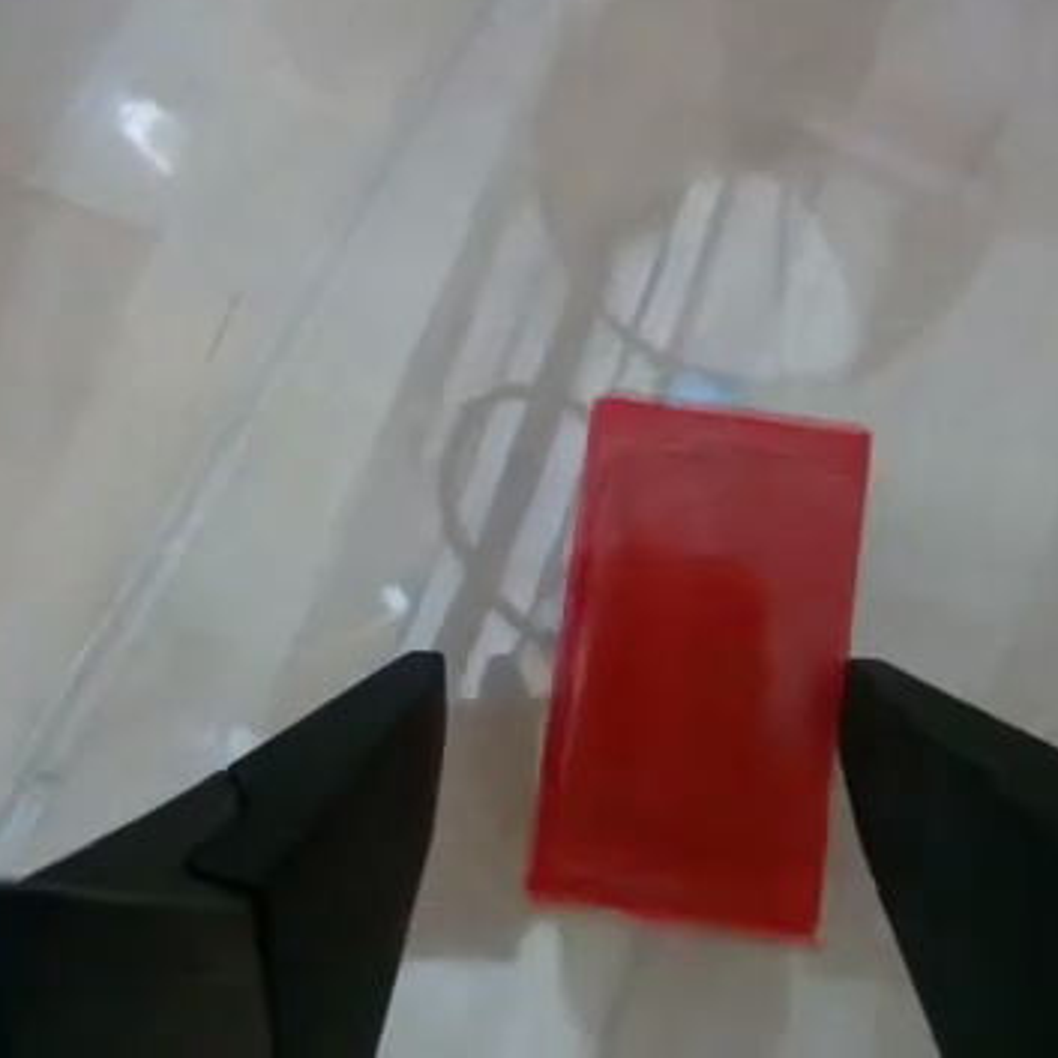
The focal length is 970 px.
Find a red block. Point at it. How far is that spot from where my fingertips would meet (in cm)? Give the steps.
Where the fingertips would meet: at (638, 697), depth ~ 11.0 cm
Red block: at (699, 666), depth ~ 11.3 cm
Ahead = object depth - fingertip depth = 11.3 - 11.0 = 0.3 cm
Right of the fingertips ~ 0.8 cm
Down from the fingertips ~ -0.3 cm
Total distance = sqrt(ahead**2 + right**2 + down**2) = sqrt(0.3**2 + 0.8**2 + (-0.3)**2) = 0.9 cm
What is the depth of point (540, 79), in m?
0.151
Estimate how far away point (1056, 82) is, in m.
0.143
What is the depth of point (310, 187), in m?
0.152
